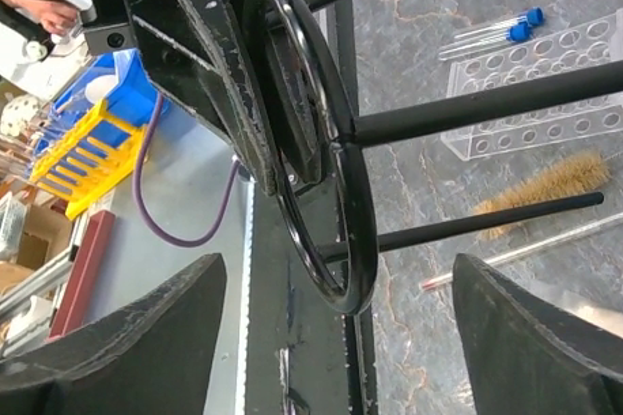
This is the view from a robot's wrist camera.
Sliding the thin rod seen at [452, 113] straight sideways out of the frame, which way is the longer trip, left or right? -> left
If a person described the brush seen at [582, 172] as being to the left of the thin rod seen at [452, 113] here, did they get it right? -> no
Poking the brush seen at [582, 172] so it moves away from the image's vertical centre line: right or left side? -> left
